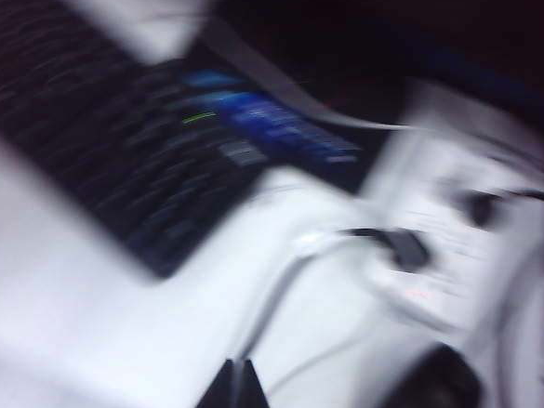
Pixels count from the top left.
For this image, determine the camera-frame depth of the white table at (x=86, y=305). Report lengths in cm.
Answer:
It's about 33cm away.
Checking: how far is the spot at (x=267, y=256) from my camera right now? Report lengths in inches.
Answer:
Maybe 15in.
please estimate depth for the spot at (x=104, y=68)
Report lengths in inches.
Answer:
It's about 16in away.
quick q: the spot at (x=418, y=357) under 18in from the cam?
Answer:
yes
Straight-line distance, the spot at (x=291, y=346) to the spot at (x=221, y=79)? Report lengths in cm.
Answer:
That's roughly 27cm.
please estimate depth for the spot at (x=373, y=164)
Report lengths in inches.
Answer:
Looks like 17in.
